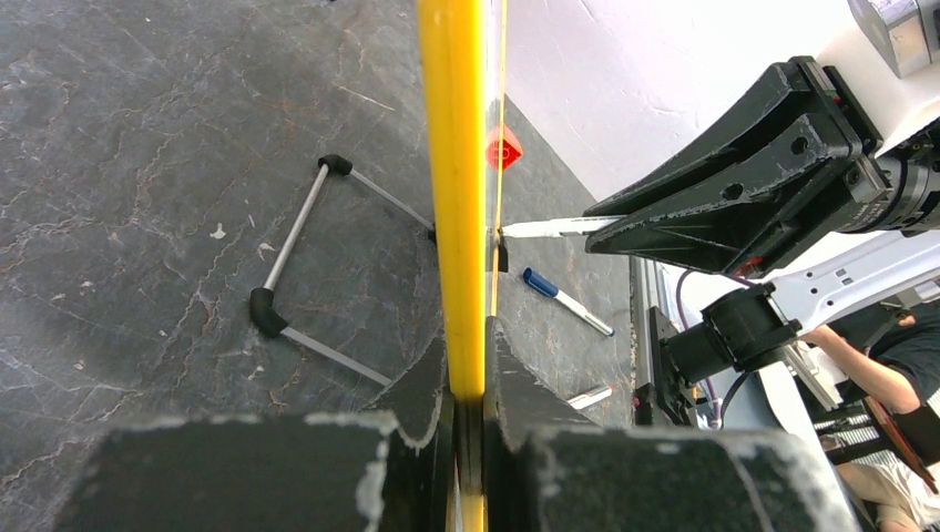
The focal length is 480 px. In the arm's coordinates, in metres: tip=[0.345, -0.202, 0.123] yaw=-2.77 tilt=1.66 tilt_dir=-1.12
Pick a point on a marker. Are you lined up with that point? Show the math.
Marker: at (537, 282)
Going straight down, the gripper lands at: (299, 457)
Offset right in the image ≈ 0.182 m
Offset up in the image ≈ 0.228 m
Image right, in the arm's axes = (cos(yaw), sin(yaw)) = (cos(-2.77), sin(-2.77)) = (-0.932, -0.363)
Image up, in the arm's axes = (-sin(yaw), cos(yaw)) = (0.363, -0.932)
Move = offset right × image right + offset up × image up = 0.182 × (-0.932, -0.363) + 0.228 × (0.363, -0.932) = (-0.087, -0.279) m
Goal = tip + move = (0.345, -0.202) + (-0.087, -0.279) = (0.258, -0.481) m
Length of the move = √((-0.087)² + (-0.279)²) = 0.292 m
Lined up (within 0.02 m)? 0.292 ≥ 0.02, so no
